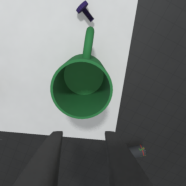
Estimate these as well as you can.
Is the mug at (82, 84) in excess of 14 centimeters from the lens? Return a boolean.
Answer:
True
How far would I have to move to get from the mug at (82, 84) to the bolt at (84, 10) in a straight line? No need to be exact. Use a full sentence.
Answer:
The direct distance between the mug at (82, 84) and the bolt at (84, 10) works out to 11 centimeters.
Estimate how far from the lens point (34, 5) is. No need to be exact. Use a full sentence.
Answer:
In camera coordinates, point (34, 5) has a depth of 22 centimeters.
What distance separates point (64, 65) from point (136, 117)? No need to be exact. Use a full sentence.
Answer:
A straight line from point (64, 65) to point (136, 117) would be 18 centimeters long.
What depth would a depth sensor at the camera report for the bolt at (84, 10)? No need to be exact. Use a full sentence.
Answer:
The camera is separated from the bolt at (84, 10) by 22 centimeters.
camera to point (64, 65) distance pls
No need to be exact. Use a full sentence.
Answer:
The depth at point (64, 65) is 17 centimeters.
